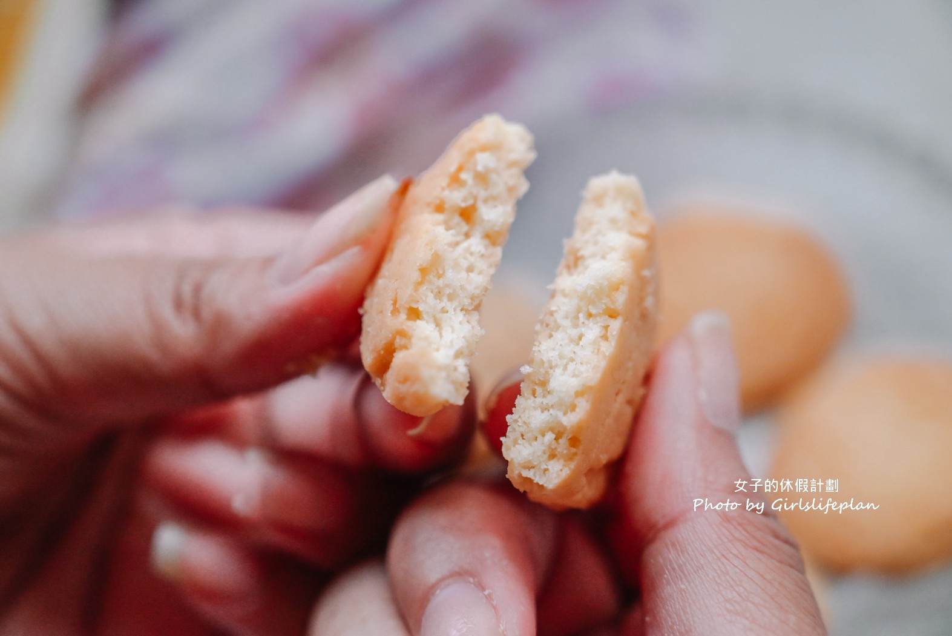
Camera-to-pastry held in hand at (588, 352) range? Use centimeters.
The pastry held in hand at (588, 352) sits about 11.1 cm away.
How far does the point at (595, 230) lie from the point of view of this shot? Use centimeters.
About 12.1 cm from the camera.
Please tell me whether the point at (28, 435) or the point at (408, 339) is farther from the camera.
It's the point at (28, 435).
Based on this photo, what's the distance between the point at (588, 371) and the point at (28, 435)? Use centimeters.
My estimate is 8.8 cm.
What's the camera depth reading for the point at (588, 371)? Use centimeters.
Its depth is about 11.0 cm.
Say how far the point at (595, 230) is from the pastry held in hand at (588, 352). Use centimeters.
Just about 1.8 cm.
